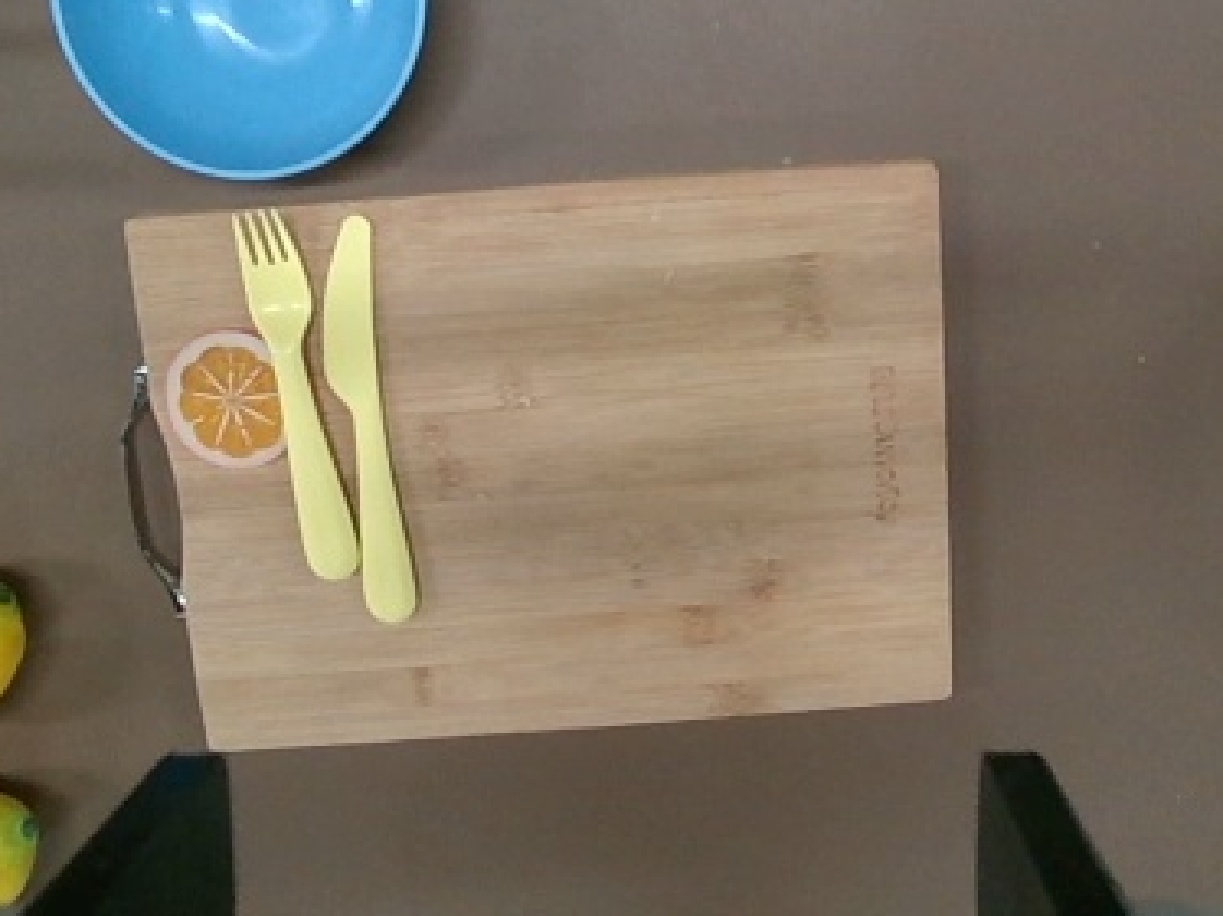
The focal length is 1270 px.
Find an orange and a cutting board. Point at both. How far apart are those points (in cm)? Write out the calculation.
Orange: at (223, 410), depth ≈ 52.0 cm
Cutting board: at (665, 387), depth ≈ 52.5 cm
Gap in the image plane ≈ 18.2 cm
Depth gap = 52.5 - 52.0 = 0.5 cm
Total distance = sqrt(gap in the image plane^2 + depth gap^2) = sqrt(18.2^2 + 0.5^2) = 18.2 cm
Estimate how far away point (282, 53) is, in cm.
49.9
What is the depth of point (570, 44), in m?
0.512
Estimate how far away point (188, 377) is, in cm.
51.8
